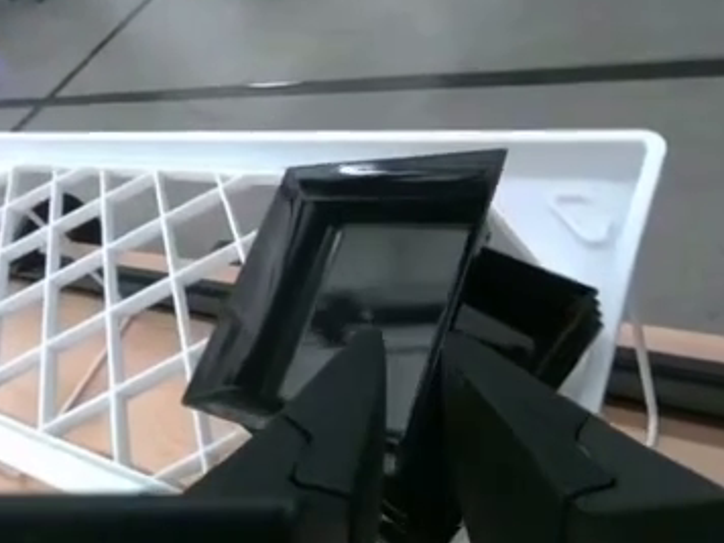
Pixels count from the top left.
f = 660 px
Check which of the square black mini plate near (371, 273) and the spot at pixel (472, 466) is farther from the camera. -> The square black mini plate near (371, 273) is deeper.
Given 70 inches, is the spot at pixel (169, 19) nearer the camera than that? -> no
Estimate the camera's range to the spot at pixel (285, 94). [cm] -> Somewhere near 224.9 centimetres.
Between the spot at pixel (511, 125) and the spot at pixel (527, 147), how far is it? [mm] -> Estimated: 1635 millimetres.
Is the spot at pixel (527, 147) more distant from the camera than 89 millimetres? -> yes
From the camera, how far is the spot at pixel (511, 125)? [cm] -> I'd estimate 175.0 centimetres.
